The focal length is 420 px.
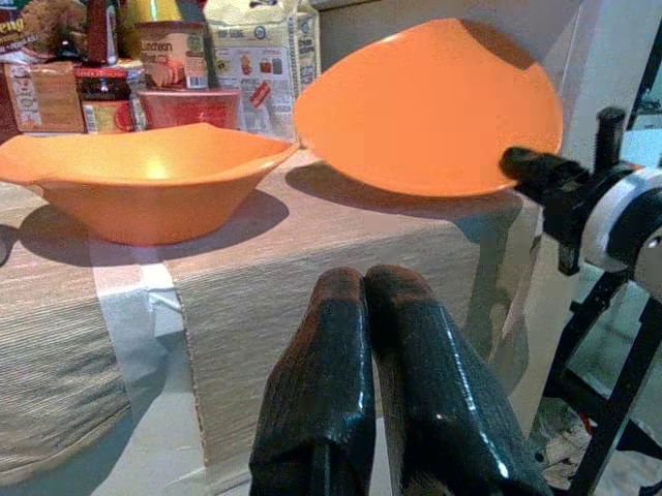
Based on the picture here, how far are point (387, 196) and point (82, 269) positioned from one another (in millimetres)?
228

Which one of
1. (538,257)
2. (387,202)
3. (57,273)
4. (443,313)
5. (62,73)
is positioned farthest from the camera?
(62,73)

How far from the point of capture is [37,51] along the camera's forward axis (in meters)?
0.472

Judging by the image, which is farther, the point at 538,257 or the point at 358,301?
the point at 538,257

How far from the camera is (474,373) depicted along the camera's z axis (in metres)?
0.062

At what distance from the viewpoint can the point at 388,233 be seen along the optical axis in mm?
289

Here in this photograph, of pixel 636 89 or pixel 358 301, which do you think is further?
pixel 636 89

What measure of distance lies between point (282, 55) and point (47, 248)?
1.212ft

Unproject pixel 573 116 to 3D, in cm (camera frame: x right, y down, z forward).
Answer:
(19.9, -11.0, 35.3)

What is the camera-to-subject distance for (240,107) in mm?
568

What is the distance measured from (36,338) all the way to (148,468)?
134mm

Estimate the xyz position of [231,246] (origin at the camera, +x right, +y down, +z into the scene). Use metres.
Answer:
(-0.063, -0.001, 0.260)

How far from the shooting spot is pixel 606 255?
238 mm

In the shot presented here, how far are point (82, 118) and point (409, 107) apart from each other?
1.262 feet

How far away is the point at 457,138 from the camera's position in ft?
1.146

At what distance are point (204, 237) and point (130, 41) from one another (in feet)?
1.367

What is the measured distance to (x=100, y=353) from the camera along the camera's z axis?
21.2 centimetres

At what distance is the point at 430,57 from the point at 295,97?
0.201 metres

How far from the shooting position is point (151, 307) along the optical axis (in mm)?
220

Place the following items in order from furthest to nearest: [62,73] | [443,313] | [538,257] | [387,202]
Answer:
[62,73]
[538,257]
[387,202]
[443,313]

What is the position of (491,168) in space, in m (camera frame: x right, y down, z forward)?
(0.117, -0.059, 0.315)

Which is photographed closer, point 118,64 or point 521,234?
point 521,234

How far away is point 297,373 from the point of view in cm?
6.3
